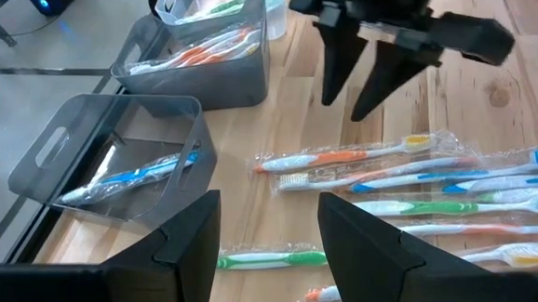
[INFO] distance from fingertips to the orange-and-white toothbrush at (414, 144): 0.26m
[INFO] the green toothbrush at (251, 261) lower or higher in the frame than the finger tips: lower
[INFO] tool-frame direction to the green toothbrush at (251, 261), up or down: down
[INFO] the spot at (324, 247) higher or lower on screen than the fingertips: lower
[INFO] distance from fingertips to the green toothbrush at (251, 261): 0.19m
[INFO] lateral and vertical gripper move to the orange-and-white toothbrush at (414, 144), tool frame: 0.17m right, 0.04m down
